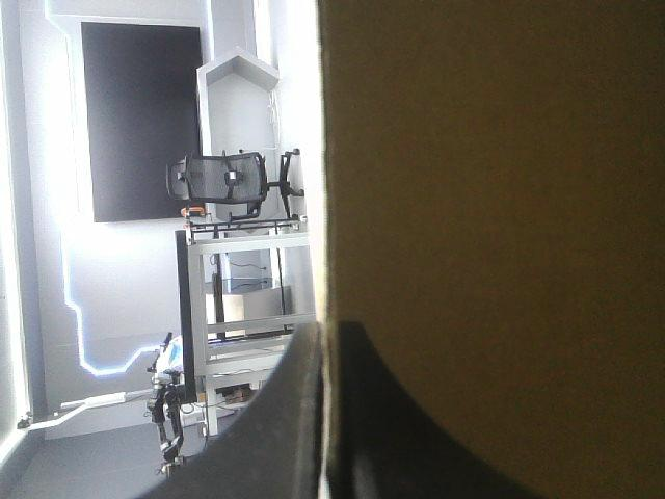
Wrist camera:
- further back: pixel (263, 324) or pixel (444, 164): pixel (263, 324)
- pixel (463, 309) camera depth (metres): 0.16
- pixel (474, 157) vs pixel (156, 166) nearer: pixel (474, 157)
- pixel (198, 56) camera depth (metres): 3.71
